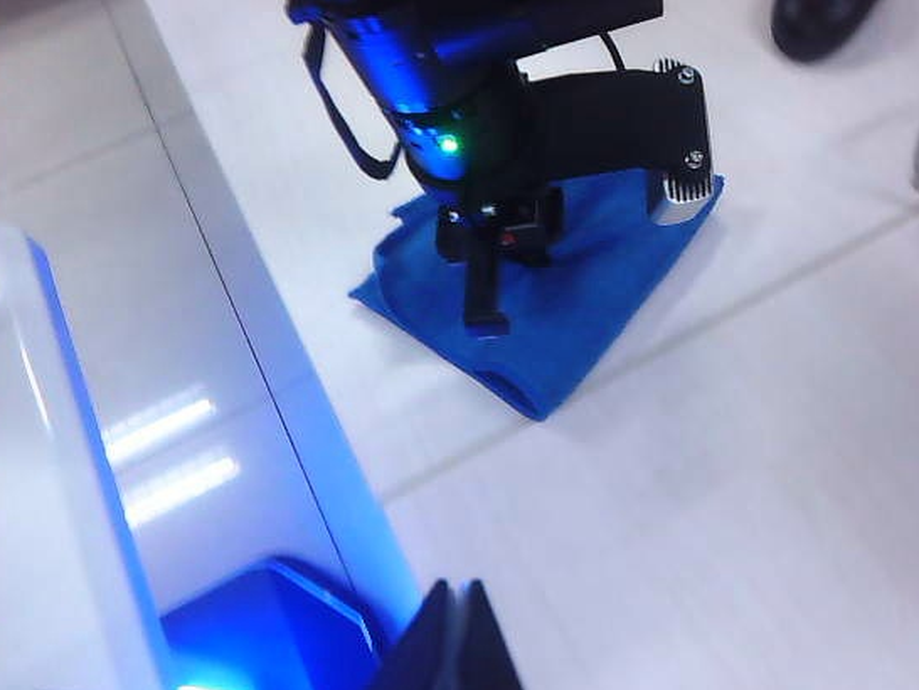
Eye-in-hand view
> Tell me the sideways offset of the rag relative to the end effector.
right 2.5 cm
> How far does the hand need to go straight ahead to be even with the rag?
27.6 cm
